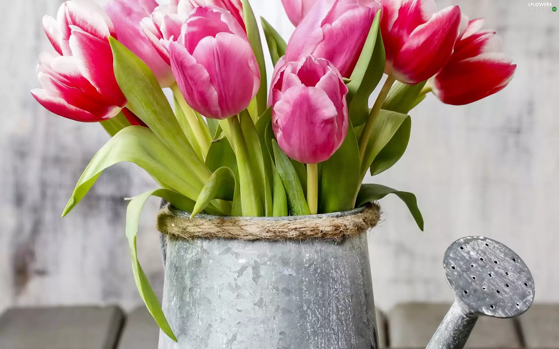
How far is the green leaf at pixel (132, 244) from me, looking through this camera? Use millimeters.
The estimated depth of the green leaf at pixel (132, 244) from the camera is 392 mm.

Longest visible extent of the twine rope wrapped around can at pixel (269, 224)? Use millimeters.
The real-world length of the twine rope wrapped around can at pixel (269, 224) comes to approximately 122 mm.

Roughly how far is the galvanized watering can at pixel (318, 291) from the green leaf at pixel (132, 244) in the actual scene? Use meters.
In the real scene, the galvanized watering can at pixel (318, 291) and the green leaf at pixel (132, 244) are separated by 0.105 m, point to point.

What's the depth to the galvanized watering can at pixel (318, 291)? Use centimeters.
From the lens, the galvanized watering can at pixel (318, 291) is about 41.1 cm away.

